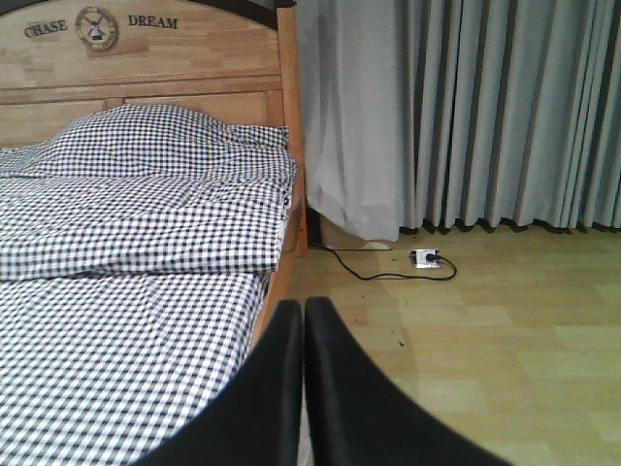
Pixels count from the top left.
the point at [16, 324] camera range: 0.9m
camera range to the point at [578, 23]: 1.9m
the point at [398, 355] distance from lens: 1.5m
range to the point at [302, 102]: 1.9m
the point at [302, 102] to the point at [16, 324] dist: 1.3m
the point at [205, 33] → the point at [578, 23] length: 1.4m
